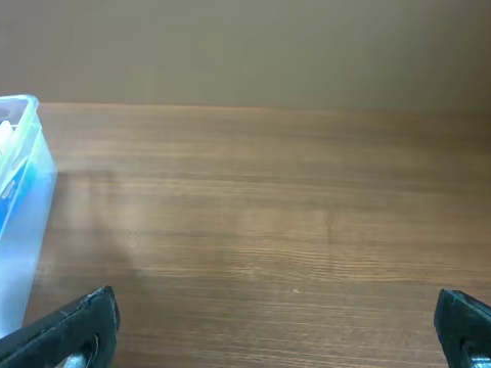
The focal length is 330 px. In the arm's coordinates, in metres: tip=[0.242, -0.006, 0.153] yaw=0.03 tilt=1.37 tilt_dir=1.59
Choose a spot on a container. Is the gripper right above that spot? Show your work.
Container: at (3, 230)
Where the gripper would land: below the image
Error right in the image ≈ -0.213 m
Error up in the image ≈ 0.125 m
Image right, in the arm's axes = (cos(yaw), sin(yaw)) = (cos(0.03), sin(0.03)) = (1.000, 0.030)
Image up, in the arm's axes = (-sin(yaw), cos(yaw)) = (-0.030, 1.000)
Move = error right × image right + error up × image up = -0.213 × (1.000, 0.030) + 0.125 × (-0.030, 1.000) = (-0.217, 0.119) m
Target = tip + move = (0.242, -0.006) + (-0.217, 0.119) = (0.025, 0.113) m
Distance to move = √((-0.217)² + 0.119²) = 0.247 m
Lined up (within 0.02 m)? 0.247 ≥ 0.02, so no
